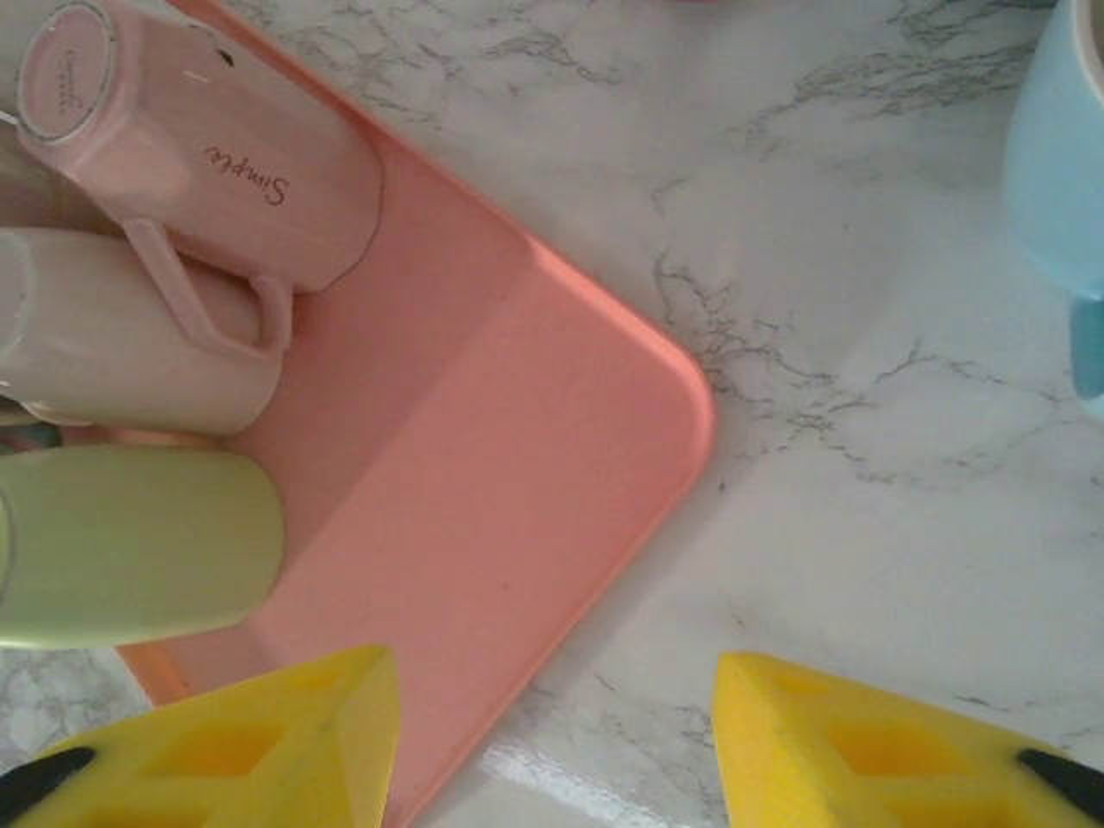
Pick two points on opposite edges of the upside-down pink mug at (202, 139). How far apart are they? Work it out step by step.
True span ≈ 7.9 cm
Edge pixels: (126, 232), (265, 64)
Span in pixels = √((265 − 126)² + (232 − 64)²) = 218 px
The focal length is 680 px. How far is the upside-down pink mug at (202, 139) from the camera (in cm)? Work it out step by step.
Depth = focal length × true span / span in pixels = 680 × 7.9 / 218 = 24.6 cm
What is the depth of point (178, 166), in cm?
22.2
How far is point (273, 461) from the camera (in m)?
0.309
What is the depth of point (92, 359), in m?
0.242
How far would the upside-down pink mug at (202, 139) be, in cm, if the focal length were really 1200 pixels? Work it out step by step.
Depth = focal length × true span / span in pixels = 1200 × 7.9 / 218 = 43.5 cm
